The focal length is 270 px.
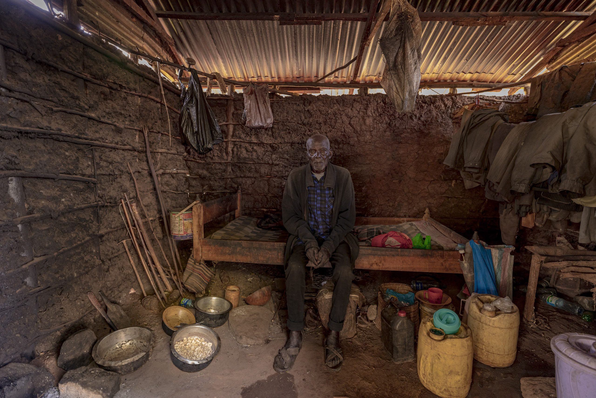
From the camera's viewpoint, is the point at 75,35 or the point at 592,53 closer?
the point at 75,35

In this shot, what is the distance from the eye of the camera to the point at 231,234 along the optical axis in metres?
3.41

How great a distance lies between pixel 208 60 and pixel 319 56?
162 cm

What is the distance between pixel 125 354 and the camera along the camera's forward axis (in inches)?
91.6

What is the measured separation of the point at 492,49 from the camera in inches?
144

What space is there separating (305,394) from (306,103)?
3767 millimetres

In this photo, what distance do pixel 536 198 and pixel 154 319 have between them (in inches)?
158

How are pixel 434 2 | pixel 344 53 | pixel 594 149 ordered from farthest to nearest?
pixel 344 53
pixel 434 2
pixel 594 149

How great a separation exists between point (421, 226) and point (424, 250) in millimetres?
1166

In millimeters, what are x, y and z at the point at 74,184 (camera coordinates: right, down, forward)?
(-1983, -128, 2385)

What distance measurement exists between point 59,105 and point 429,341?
3473 mm

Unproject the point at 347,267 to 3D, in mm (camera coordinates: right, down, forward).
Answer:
(459, 627, 2477)

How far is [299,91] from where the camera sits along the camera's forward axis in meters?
4.54

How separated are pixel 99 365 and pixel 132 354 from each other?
25 cm

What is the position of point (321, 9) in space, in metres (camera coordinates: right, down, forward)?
(0.28, -2.22, 3.14)

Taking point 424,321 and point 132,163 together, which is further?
point 132,163

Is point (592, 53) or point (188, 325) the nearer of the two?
point (188, 325)

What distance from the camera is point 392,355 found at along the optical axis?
2.34 m

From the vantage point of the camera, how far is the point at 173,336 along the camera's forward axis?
2.29m

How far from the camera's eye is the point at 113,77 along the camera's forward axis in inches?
110

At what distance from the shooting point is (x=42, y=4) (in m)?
2.37

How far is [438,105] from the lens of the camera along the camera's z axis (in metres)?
4.21

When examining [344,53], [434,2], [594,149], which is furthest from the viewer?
[344,53]
